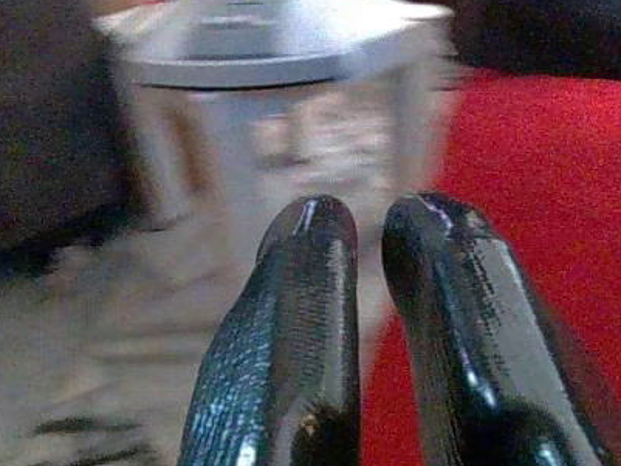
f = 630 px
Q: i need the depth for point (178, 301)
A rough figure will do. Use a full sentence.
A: Point (178, 301) is at a depth of 85 centimeters.
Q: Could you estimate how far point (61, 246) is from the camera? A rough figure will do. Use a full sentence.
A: From the lens, point (61, 246) is about 89 centimeters away.
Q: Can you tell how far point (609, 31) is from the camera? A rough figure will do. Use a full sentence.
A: Relative to the camera, point (609, 31) sits at a depth of 34 centimeters.
